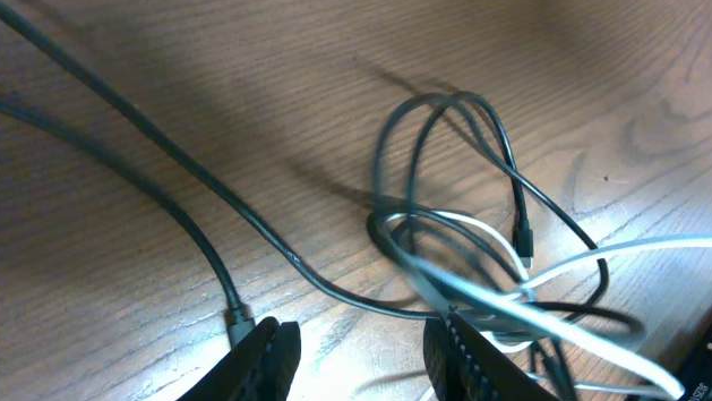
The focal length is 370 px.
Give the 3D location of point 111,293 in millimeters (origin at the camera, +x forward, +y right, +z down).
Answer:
(151, -101, 38)

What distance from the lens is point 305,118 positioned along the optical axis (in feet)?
0.626

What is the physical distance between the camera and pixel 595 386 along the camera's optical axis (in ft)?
0.874

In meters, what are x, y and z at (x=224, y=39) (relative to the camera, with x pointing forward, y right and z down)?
(0.177, -0.063, -0.078)

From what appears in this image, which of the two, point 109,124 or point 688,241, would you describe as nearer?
point 109,124

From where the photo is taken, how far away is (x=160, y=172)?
162mm

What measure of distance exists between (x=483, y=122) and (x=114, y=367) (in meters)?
0.237

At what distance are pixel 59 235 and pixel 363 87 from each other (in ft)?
0.514

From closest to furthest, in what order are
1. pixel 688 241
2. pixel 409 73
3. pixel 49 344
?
pixel 49 344 → pixel 409 73 → pixel 688 241

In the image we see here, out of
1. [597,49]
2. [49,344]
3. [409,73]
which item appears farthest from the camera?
[597,49]

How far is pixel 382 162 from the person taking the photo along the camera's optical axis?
8.18 inches

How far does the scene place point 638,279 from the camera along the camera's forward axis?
29.9 centimetres

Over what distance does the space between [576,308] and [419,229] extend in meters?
0.148

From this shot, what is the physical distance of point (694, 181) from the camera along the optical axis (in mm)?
347

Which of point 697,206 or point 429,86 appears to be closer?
point 429,86

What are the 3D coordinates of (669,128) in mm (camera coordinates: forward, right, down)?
(336, 292, -67)

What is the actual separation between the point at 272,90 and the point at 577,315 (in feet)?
0.852

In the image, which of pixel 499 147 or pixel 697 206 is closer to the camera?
pixel 499 147

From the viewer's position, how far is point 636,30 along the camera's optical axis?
32.5 centimetres

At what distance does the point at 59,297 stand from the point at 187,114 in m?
0.090

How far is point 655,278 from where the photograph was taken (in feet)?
1.015

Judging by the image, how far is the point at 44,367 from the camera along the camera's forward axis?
0.461ft

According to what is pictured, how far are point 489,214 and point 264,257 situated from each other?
5.72 inches
